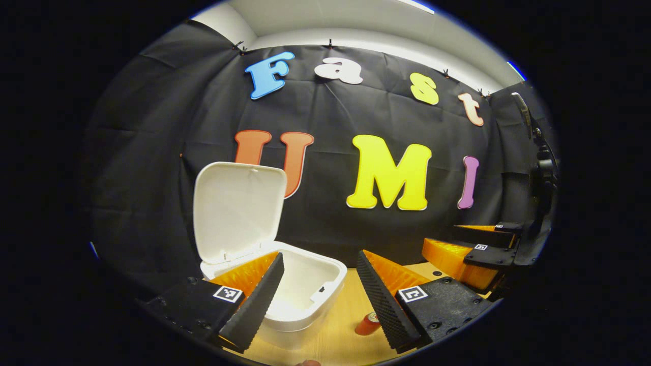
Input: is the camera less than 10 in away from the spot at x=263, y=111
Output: no
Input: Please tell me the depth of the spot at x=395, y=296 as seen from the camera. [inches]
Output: ~2.6 in
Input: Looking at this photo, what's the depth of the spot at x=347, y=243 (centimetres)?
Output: ~58.4 cm
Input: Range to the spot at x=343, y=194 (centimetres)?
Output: ~58.1 cm
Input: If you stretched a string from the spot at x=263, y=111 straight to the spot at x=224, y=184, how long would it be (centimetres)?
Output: ~53.2 cm
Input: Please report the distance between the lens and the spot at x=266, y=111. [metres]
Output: ~0.587 m
